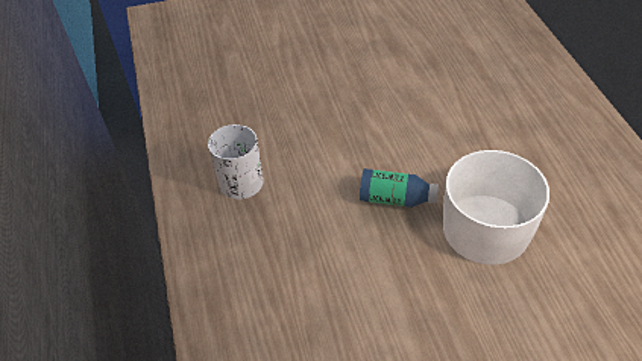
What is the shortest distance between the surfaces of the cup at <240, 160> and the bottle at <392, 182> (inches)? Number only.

6.4

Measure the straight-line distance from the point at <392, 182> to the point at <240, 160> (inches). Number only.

9.1

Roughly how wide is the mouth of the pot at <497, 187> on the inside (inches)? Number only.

5.4

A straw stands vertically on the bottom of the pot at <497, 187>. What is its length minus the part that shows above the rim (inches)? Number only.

3.8

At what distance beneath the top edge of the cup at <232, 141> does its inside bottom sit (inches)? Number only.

3.5

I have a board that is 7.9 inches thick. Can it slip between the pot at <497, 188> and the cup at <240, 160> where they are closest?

yes

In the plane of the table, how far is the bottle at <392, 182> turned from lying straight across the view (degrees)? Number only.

12

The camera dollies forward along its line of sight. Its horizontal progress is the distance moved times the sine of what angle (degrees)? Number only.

41

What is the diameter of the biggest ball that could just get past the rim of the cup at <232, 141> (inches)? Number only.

2.8

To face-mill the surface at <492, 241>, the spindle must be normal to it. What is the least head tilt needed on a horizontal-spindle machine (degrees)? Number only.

2

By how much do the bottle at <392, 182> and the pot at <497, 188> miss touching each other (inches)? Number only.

0.6

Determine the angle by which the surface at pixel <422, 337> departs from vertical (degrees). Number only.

90

